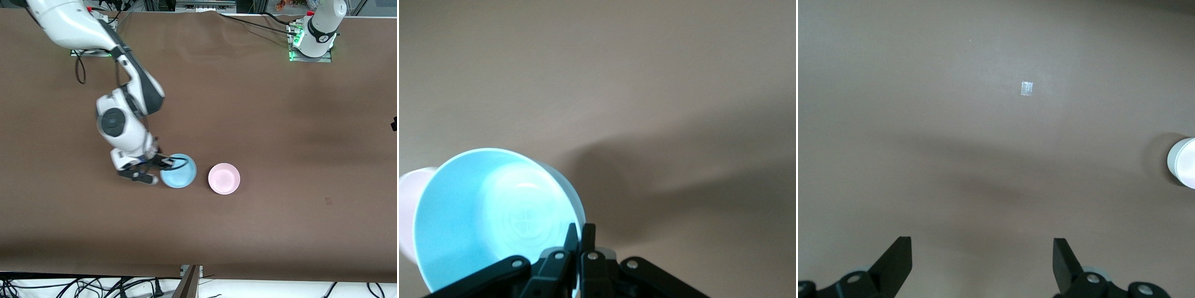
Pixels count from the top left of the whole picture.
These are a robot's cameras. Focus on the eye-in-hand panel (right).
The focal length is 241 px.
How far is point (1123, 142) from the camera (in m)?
0.559
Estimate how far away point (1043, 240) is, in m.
0.614
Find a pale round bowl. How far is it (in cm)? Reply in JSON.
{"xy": [1184, 163], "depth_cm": 52.3}
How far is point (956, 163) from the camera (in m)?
0.579
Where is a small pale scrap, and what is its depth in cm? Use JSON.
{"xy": [1026, 89], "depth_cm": 54.0}
